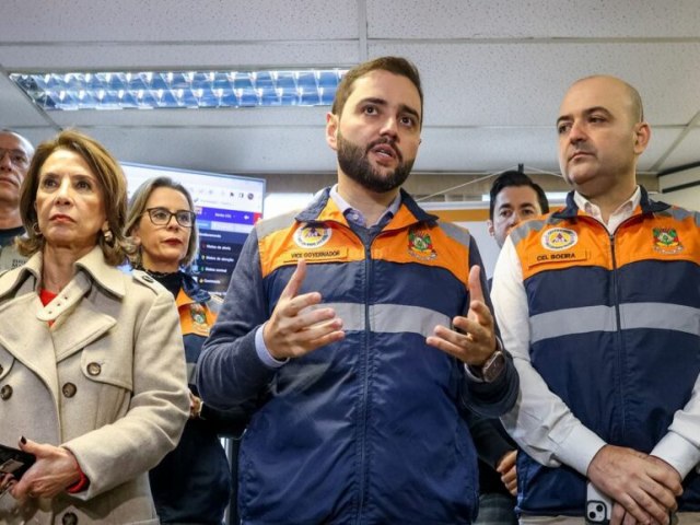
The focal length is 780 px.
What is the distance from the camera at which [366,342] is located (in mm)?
1679

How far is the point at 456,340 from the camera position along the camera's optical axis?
158 centimetres

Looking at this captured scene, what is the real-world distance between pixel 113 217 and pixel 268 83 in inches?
91.2

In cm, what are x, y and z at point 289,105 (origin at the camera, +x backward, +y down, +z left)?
(-433, -87, 34)

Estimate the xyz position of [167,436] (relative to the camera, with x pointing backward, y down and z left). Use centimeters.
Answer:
(-177, 39, 41)

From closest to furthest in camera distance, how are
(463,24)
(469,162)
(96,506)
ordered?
(96,506), (463,24), (469,162)

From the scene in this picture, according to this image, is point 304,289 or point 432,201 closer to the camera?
point 304,289

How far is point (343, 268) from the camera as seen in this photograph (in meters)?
1.76

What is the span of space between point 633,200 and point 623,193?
44 millimetres

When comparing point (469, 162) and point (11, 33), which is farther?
point (469, 162)

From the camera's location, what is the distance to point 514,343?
2.05 metres

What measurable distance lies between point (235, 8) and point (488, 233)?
1881 mm

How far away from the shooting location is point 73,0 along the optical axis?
335 centimetres

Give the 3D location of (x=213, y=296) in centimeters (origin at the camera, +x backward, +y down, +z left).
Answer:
(-286, 13, 50)

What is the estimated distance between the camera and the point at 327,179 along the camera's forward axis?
17.7 ft

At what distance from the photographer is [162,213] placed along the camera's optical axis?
2.83 meters

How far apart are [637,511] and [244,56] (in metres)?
2.88

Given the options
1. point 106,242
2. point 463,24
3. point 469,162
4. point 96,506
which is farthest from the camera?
point 469,162

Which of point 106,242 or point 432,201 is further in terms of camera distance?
point 432,201

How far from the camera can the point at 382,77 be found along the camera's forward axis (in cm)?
197

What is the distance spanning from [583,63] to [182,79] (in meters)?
2.06

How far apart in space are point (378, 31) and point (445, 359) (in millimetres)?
2232

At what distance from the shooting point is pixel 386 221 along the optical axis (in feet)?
6.22
